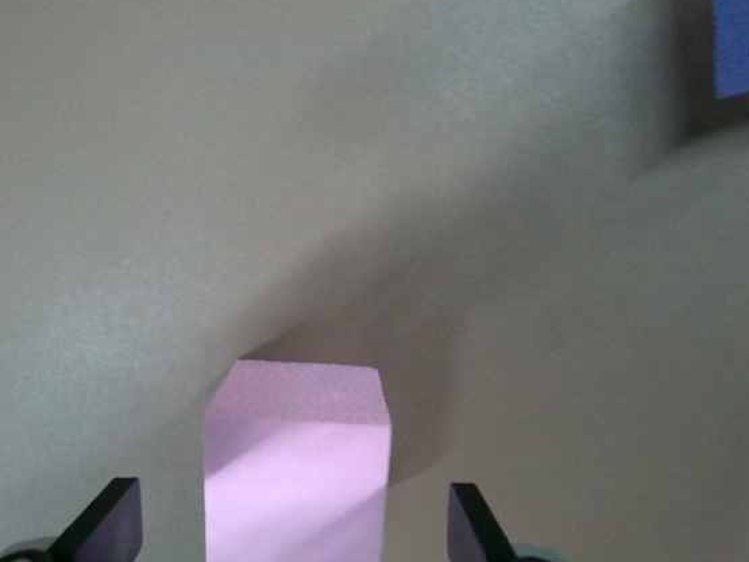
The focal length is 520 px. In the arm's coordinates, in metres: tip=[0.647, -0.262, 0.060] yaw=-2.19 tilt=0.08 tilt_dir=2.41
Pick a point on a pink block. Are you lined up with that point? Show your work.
Pink block: at (294, 495)
Where the gripper would land: (295, 506)
Offset right in the image ≈ 0.000 m
Offset up in the image ≈ 0.004 m
Image right, in the arm's axes = (cos(yaw), sin(yaw)) = (cos(-2.19), sin(-2.19)) = (-0.580, -0.814)
Image up, in the arm's axes = (-sin(yaw), cos(yaw)) = (0.814, -0.580)
Move = offset right × image right + offset up × image up = 0.000 × (-0.580, -0.814) + 0.004 × (0.814, -0.580) = (0.003, -0.002) m
Target = tip + move = (0.647, -0.262) + (0.003, -0.002) = (0.650, -0.264) m
Length of the move = √(0.003² + (-0.002)²) = 0.004 m
Lined up (within 0.02 m)? 0.004 < 0.02, so yes
